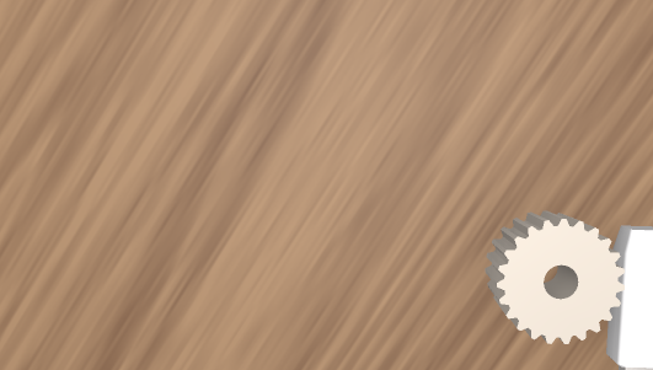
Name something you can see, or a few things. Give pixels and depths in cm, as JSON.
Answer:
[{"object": "plug", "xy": [652, 305], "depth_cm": 14.1}, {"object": "gear", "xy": [569, 287], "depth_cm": 14.0}]

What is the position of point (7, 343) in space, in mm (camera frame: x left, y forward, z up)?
(84, 168, -43)

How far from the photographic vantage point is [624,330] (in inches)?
5.60

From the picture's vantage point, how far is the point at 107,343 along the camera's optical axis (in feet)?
0.543

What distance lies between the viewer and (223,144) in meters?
0.159

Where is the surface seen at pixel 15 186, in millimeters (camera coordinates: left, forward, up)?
(80, 165, 0)

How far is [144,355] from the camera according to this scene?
16.5 cm

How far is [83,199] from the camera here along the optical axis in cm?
16.3

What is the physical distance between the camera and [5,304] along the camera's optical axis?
16.7 cm

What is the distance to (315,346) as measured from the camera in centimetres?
16.0

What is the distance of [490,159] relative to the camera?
152 mm
